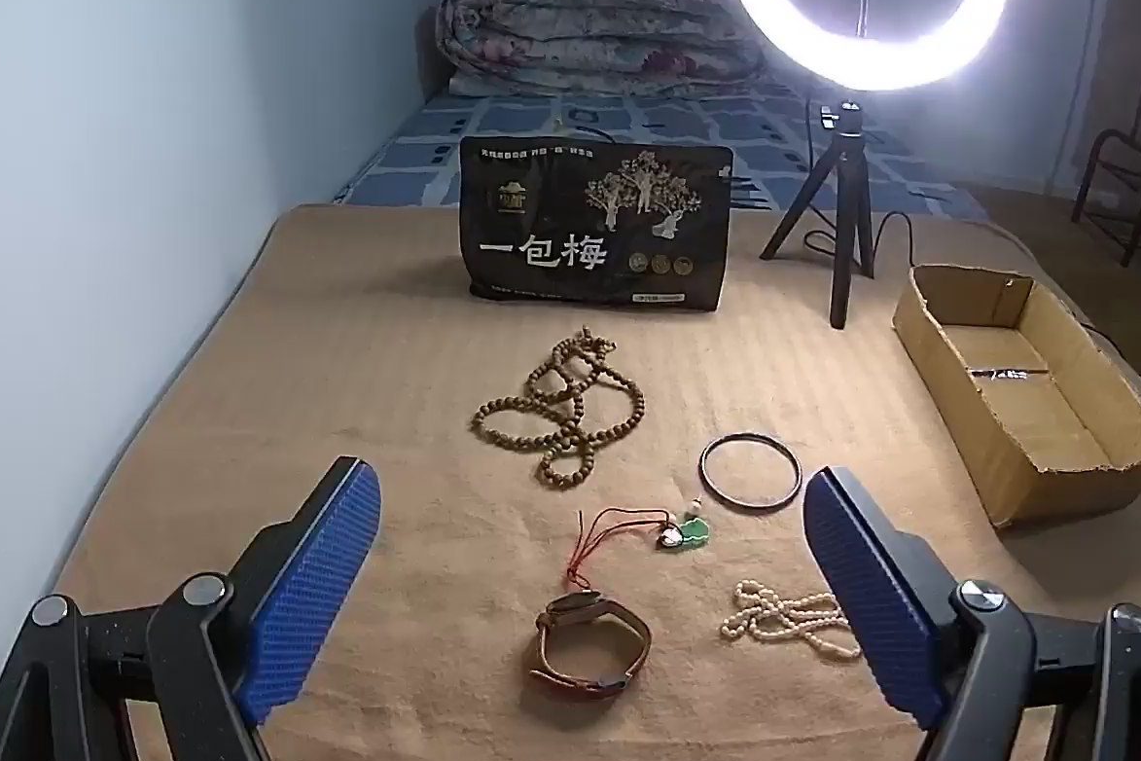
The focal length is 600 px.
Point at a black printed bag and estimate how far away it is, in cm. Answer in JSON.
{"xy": [594, 223], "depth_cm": 51.7}
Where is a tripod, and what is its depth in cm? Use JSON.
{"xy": [850, 179], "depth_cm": 50.5}
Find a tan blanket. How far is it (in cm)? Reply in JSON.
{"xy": [388, 714], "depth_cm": 23.8}
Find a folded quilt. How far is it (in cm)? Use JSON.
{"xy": [592, 23], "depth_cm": 113.6}
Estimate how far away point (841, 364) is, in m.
0.477
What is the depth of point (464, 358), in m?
0.475
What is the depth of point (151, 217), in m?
0.412
